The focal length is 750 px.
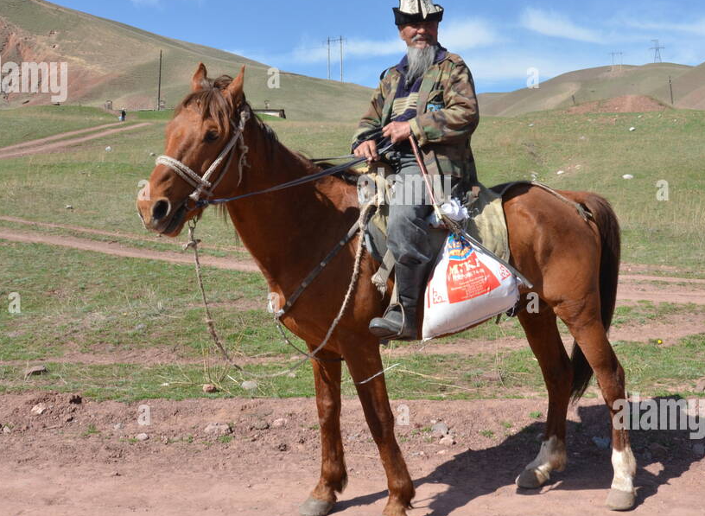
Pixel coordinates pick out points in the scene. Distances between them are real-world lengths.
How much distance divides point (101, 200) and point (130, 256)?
30.0 feet

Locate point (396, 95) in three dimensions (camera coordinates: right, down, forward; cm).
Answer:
(34, -125, 572)

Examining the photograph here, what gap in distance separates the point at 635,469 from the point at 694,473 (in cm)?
96

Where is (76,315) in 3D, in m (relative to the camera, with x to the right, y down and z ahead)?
(-4.32, 0.89, 12.19)

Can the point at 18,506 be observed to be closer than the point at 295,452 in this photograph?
Yes

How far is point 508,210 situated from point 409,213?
3.40 ft

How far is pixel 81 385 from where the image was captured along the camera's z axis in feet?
28.5

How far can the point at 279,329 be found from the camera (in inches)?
403

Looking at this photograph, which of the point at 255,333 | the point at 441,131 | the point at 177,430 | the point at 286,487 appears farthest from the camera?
the point at 255,333

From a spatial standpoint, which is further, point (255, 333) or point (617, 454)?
point (255, 333)

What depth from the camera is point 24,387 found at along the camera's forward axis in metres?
8.39

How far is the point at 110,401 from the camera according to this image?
26.5 ft

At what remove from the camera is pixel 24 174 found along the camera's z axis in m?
29.6

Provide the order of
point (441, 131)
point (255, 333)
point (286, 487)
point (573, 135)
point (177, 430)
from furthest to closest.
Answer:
point (573, 135), point (255, 333), point (177, 430), point (286, 487), point (441, 131)

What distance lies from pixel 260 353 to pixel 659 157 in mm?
27470

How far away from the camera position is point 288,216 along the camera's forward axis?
5.28 m

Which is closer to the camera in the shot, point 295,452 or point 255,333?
point 295,452

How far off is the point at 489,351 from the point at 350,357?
506 centimetres

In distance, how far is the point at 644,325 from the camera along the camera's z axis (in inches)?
434

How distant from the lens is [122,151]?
38.2 metres

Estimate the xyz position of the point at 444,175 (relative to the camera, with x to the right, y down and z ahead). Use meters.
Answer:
(0.68, -0.60, 5.48)

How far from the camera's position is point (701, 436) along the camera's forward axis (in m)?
6.72

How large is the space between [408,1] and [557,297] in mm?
2550
